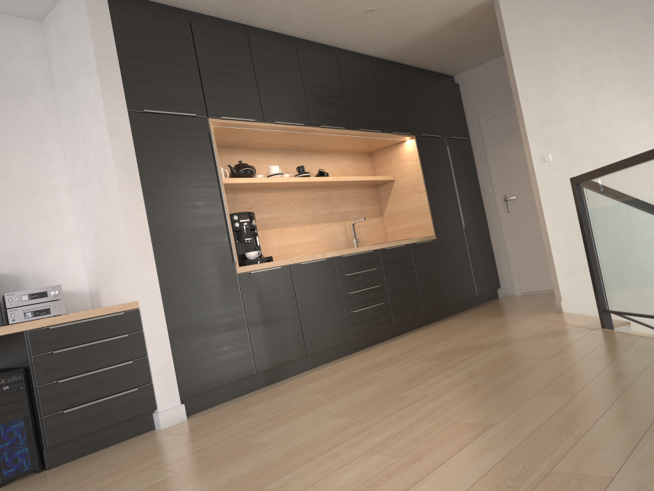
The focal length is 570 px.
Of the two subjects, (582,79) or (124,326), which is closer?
(124,326)

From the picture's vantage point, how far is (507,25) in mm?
4733

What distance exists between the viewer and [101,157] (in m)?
3.42

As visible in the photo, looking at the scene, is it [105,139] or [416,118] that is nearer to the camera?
[105,139]

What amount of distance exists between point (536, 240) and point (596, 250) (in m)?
2.79

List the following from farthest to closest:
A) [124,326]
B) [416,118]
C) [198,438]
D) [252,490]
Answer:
1. [416,118]
2. [124,326]
3. [198,438]
4. [252,490]

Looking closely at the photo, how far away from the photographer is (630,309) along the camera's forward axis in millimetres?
3378

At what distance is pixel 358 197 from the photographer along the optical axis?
19.5 ft

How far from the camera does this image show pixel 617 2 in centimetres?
479

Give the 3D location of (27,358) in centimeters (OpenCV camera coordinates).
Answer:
(-150, 57, 285)

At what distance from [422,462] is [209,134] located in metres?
2.70

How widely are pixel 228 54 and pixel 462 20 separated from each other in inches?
90.5

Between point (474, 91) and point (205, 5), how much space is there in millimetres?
3729

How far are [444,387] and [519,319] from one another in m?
2.04

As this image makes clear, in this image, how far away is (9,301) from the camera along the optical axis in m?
3.07

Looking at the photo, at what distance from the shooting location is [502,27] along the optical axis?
476cm

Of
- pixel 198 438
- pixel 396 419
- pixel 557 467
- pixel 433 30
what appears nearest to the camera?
pixel 557 467

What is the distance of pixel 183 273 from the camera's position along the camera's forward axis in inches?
140

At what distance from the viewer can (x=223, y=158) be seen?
471cm

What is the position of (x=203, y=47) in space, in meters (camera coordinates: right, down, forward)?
(-0.87, -1.39, 3.98)

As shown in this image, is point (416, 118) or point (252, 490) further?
point (416, 118)

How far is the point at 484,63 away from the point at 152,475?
226 inches

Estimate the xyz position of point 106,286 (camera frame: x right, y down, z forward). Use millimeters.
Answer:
(-1373, 253, 3533)
